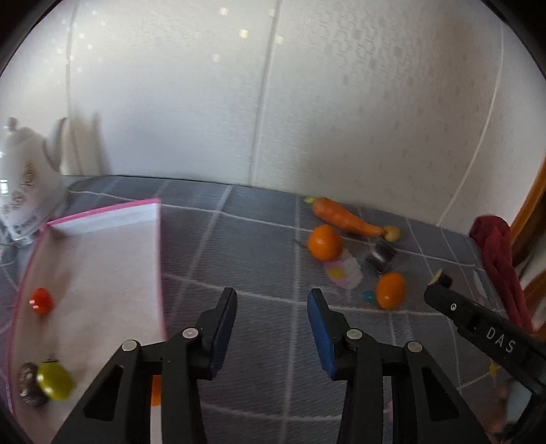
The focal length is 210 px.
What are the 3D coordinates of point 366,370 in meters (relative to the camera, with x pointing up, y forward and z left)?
(-0.044, 0.055, -0.032)

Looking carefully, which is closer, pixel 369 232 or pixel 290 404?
pixel 290 404

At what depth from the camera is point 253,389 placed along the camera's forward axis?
0.127m

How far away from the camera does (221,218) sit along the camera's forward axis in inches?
10.20

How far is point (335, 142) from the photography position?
0.895ft

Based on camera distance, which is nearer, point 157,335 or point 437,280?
point 157,335

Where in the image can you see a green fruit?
(55,381)

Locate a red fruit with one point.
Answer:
(41, 301)

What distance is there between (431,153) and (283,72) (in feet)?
0.880

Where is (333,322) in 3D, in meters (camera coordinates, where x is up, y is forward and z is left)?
(-0.037, 0.085, -0.028)

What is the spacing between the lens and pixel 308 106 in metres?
0.241

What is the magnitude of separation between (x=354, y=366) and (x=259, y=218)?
0.744 ft

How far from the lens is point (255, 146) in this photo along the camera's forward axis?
288 millimetres

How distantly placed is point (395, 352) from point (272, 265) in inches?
6.40

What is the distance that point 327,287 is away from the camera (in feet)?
0.681

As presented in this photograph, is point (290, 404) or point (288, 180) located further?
point (288, 180)

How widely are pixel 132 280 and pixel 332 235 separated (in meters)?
0.212

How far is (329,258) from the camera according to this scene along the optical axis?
21.9 centimetres

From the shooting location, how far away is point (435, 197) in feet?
1.018
